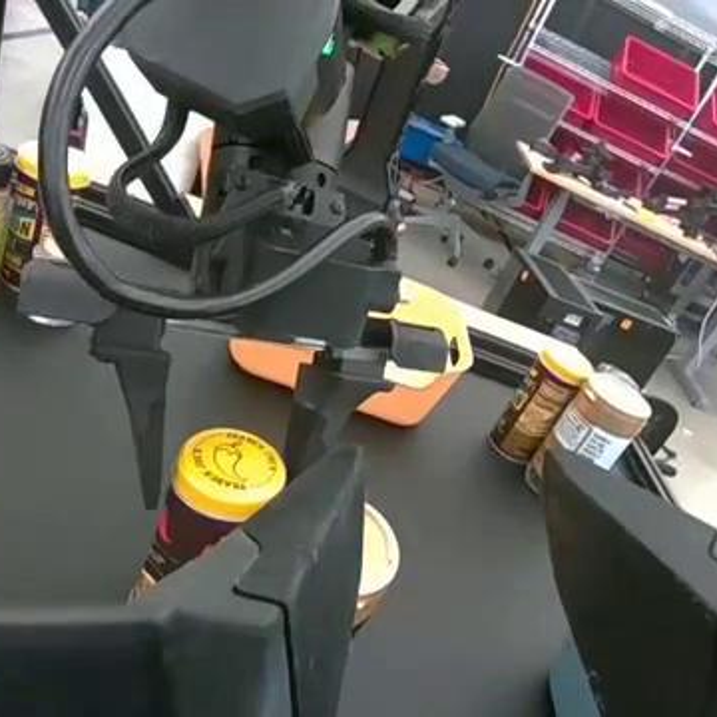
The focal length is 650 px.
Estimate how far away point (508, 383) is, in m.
0.724
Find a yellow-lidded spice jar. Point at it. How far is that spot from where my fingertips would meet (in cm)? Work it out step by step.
Where the fingertips would meet: pixel (451, 471), depth ≈ 10.9 cm
Yellow-lidded spice jar: pixel (560, 369), depth ≈ 55.6 cm
Ahead = object depth - fingertip depth = 55.6 - 10.9 = 44.7 cm
Right of the fingertips ≈ 13.8 cm
Down from the fingertips ≈ -1.2 cm
Total distance = sqrt(ahead^2 + right^2 + down^2) = sqrt(44.7^2 + 13.8^2 + (-1.2)^2) = 46.8 cm
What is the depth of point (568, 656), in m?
0.378
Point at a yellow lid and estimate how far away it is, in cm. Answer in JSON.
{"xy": [230, 475], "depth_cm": 28.1}
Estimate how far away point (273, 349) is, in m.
0.512
